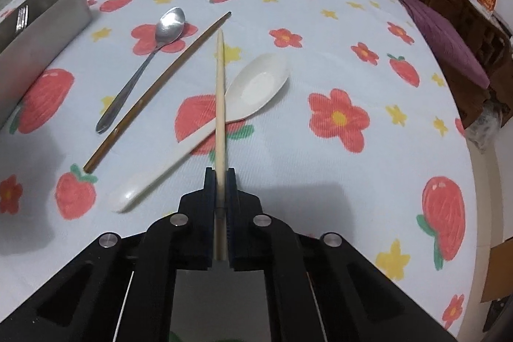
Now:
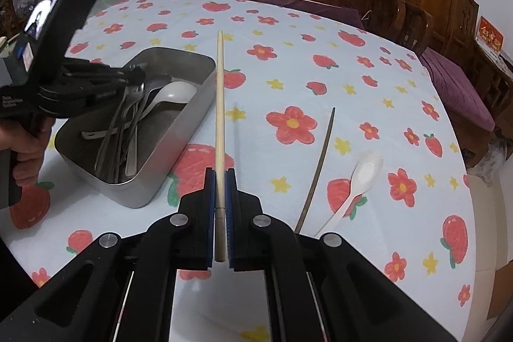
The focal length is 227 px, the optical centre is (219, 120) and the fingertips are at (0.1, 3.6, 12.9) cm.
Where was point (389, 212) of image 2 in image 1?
[303, 158]
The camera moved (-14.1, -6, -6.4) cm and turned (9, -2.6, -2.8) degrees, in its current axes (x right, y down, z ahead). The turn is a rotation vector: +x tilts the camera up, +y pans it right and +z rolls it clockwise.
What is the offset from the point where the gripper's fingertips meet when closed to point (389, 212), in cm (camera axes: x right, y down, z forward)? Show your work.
Same point in image 1: (303, 158)
Lens distortion: too large to triangulate
Depth by eye ≈ 19.4 cm
Right of the camera ≈ 19.9 cm
Down from the camera ≈ 10.8 cm
From the fingertips = (right, down, depth) − fingertips = (19.9, 10.8, 19.4) − (0.1, 3.6, 12.9) = (19.8, 7.2, 6.5) cm
Is that point where the fingertips would close? no
